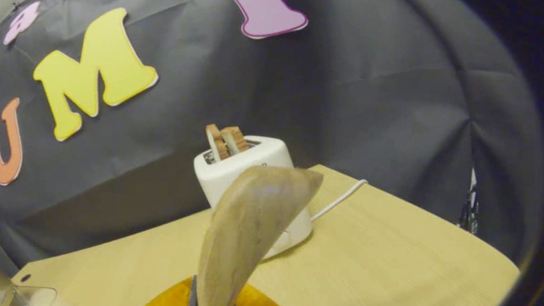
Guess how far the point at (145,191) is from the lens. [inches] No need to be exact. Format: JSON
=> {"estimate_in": 18}
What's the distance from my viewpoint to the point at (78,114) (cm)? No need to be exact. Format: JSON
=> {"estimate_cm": 41}
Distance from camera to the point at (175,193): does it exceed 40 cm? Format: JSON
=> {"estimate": true}
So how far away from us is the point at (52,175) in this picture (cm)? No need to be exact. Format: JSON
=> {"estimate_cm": 41}
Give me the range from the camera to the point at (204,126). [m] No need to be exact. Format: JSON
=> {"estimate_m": 0.47}
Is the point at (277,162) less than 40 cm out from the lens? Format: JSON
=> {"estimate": true}
